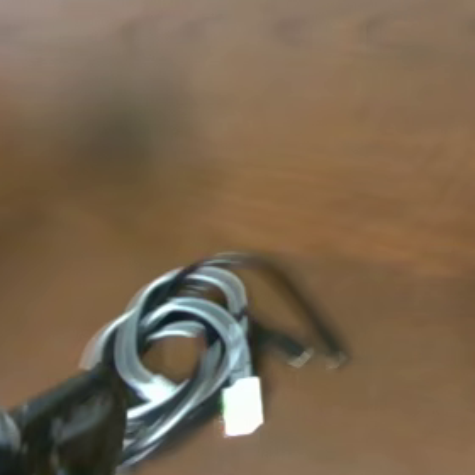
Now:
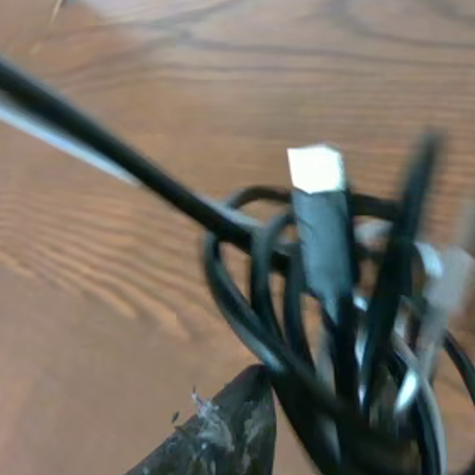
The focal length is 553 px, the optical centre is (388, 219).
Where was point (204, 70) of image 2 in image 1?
[22, 53]
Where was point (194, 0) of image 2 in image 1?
[22, 10]
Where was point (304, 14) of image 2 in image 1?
[105, 25]
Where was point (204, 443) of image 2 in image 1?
on the gripper
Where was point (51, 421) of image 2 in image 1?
out of view
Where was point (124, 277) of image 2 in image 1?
out of view
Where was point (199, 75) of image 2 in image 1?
[17, 56]
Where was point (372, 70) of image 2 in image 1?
[141, 58]
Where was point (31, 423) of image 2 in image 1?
out of view
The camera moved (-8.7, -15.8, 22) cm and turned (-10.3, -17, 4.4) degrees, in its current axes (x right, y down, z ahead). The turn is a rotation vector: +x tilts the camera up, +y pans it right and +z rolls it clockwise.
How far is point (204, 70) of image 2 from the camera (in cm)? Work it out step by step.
Match in image 1: (22, 53)
Lens distortion: too large to triangulate
Depth ≈ 45.9 cm
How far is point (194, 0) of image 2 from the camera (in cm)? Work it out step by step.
Match in image 1: (22, 10)
Lens distortion: too large to triangulate
Depth ≈ 52.2 cm
